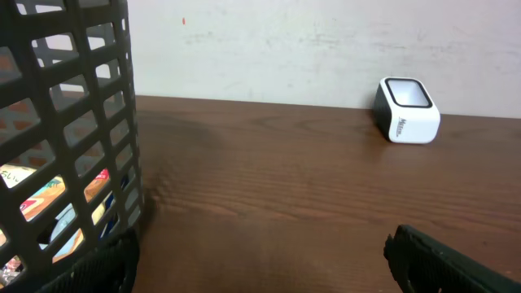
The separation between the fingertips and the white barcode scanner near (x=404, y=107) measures 44.6 cm.
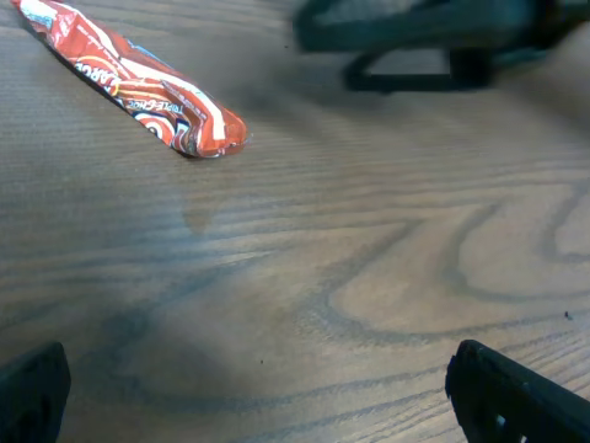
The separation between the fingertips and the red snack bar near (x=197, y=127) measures 15.3 cm.
